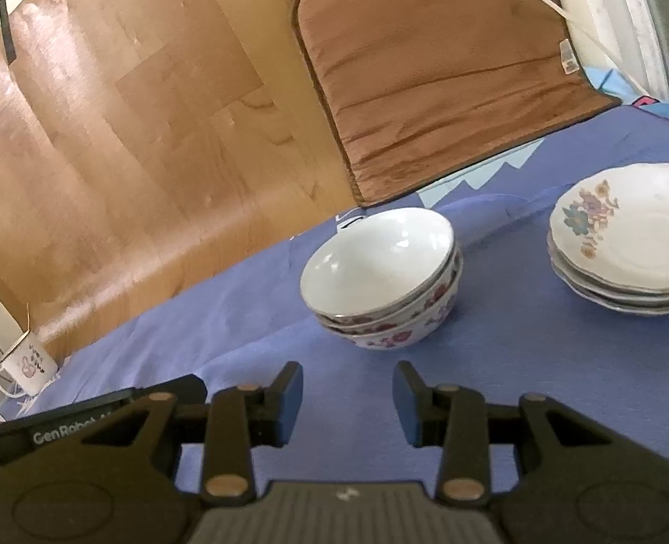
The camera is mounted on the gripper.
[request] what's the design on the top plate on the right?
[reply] a spray of flowers
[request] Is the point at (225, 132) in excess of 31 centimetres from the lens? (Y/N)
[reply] Y.
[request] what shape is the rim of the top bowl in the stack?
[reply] round
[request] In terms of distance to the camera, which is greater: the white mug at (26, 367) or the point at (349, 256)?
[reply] white mug at (26, 367)
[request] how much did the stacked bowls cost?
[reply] i can't tell what the bowls cost from a photo.
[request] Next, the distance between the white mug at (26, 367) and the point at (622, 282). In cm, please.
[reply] 74.9
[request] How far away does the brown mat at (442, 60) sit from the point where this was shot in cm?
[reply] 45.0
